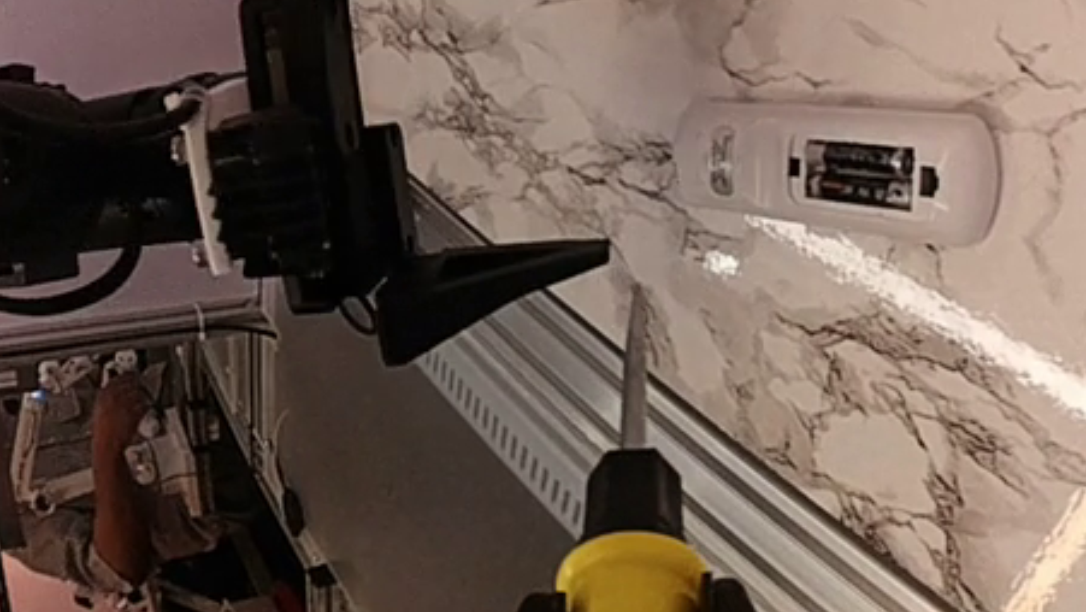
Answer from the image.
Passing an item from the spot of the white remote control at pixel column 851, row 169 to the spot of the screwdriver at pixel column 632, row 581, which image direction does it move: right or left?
Left
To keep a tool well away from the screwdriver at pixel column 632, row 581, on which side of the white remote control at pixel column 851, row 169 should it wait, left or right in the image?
Right
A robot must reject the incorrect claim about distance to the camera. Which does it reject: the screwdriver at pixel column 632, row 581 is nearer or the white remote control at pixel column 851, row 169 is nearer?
The white remote control is nearer
